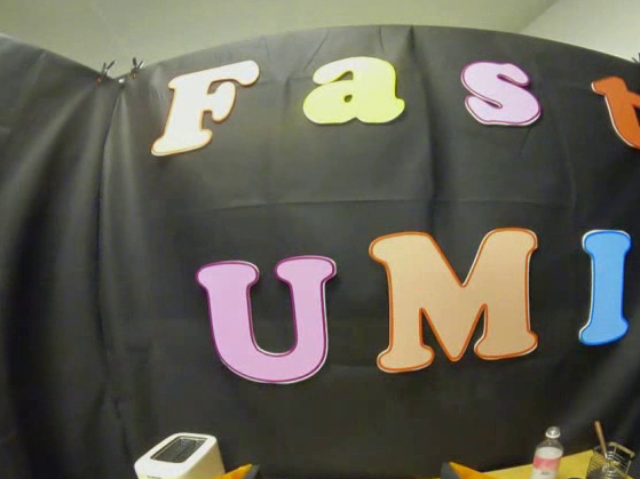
- What's the z-distance of the spot at (x=148, y=183) from the camera? Give it in m.
- It's roughly 0.807 meters from the lens.
- Depth estimate for the spot at (x=41, y=353), please. Give it in m.
- Its depth is about 0.575 meters.
- Judge whether the spot at (x=537, y=58) lies more than 0.5 meters away from the camera. Reply YES or NO.
- YES
- Where along the depth axis is the spot at (x=107, y=109), counting from the camera? Give it in m.
- Close to 0.896 meters.
- quick q: the spot at (x=537, y=334) under 0.33 meters from the cam? Reply YES or NO.
- NO
